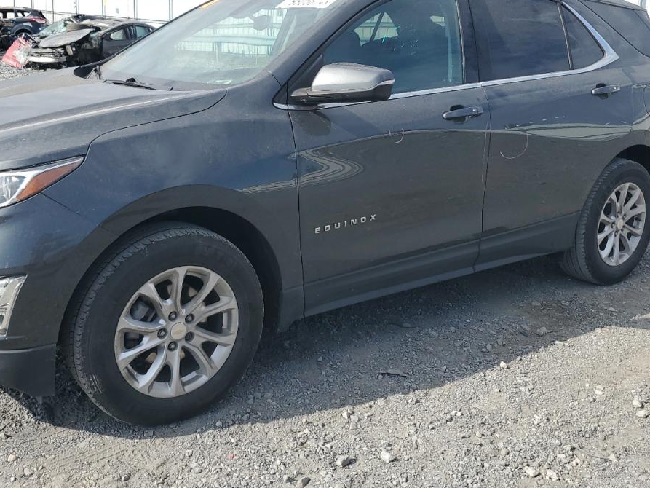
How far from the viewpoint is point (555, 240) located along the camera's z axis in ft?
15.2

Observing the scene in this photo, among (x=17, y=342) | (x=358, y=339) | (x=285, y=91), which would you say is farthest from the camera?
(x=358, y=339)

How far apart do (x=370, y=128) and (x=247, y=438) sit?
4.89ft

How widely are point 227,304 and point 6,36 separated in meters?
26.3

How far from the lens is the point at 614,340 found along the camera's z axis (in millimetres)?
4278

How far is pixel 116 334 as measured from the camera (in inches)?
115

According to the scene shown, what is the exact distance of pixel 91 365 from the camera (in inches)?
114

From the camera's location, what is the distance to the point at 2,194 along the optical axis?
2.67 meters

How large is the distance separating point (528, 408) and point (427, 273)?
2.79 ft

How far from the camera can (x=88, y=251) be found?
2.79 m

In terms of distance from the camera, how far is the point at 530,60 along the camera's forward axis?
4.37m

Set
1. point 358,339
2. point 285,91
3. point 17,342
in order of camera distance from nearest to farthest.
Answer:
point 17,342, point 285,91, point 358,339

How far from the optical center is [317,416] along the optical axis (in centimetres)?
335

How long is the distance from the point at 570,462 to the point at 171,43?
2.85 metres

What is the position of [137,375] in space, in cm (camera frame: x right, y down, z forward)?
(-75, 53, 305)

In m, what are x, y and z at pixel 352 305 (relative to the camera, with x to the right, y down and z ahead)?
(0.16, 0.36, 4.58)

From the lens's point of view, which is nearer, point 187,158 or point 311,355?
point 187,158

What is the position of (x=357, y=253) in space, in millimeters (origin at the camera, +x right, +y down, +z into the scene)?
(149, 45, 3617)

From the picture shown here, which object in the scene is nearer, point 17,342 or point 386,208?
point 17,342

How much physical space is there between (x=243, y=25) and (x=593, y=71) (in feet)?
7.15

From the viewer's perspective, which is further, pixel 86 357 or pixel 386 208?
pixel 386 208

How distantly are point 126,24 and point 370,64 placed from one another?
18330 millimetres

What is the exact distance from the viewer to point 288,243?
3360 millimetres
